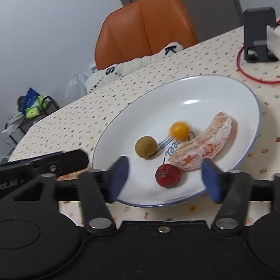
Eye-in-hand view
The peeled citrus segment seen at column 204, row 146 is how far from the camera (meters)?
0.210 m
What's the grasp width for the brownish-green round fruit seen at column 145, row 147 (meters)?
0.029 m
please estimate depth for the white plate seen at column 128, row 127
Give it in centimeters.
31.0 cm
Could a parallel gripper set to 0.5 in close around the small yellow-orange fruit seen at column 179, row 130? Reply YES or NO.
NO
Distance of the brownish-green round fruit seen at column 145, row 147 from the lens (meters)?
0.256 m
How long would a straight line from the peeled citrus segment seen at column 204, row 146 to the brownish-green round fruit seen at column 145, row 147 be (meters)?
0.078 m
